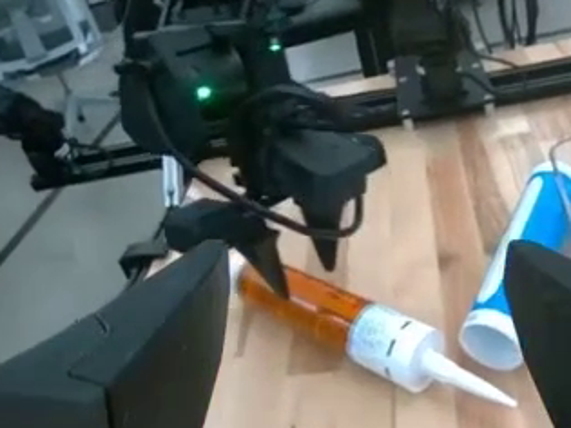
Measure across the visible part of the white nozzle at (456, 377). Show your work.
Actual size: about 5.8 cm
Endpoints: (423, 357), (499, 403)
Apparent size = sqrt((499 - 423)^2 + (403 - 357)^2) = 89 px
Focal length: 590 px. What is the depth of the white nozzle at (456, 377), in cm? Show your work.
Depth = focal length * actual size / apparent size = 590 * 5.8 / 89 = 38.4 cm
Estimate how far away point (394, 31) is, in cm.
74.3
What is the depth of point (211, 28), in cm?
37.4
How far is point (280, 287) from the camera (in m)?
0.465
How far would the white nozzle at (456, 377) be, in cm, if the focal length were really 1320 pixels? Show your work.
Depth = focal length * actual size / apparent size = 1320 * 5.8 / 89 = 86.0 cm
